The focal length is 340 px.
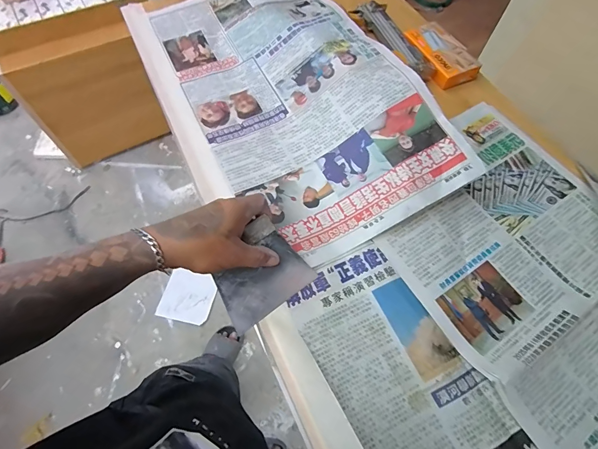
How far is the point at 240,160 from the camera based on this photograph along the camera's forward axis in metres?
0.481

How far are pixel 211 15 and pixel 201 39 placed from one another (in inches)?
2.36

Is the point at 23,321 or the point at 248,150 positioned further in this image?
the point at 248,150

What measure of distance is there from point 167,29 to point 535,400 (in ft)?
2.465

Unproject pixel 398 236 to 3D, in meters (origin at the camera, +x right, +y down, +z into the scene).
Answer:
(0.127, 0.015, 0.429)

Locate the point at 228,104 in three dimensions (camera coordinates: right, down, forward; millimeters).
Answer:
(-110, -187, 527)

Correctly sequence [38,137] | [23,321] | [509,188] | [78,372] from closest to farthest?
[23,321] < [509,188] < [78,372] < [38,137]

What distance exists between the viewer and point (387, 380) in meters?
0.358

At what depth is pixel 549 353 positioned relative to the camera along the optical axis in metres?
0.362

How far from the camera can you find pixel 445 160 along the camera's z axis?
0.434 metres

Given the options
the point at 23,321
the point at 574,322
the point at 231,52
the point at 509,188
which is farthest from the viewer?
the point at 231,52

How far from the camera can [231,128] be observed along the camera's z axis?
505 millimetres

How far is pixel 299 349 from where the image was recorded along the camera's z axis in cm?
36.1

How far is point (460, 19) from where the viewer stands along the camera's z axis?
201.1 centimetres

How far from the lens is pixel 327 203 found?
0.449 metres

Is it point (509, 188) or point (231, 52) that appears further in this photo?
point (231, 52)

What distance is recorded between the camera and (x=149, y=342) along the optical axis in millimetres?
1291

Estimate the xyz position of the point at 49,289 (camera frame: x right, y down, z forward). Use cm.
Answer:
(-22.0, 5.7, 29.7)

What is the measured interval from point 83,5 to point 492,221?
5.017 ft

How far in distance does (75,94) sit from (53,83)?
0.080m

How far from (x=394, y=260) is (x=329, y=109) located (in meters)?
0.235

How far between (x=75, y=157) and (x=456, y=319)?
174.2 cm

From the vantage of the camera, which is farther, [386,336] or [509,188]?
[509,188]
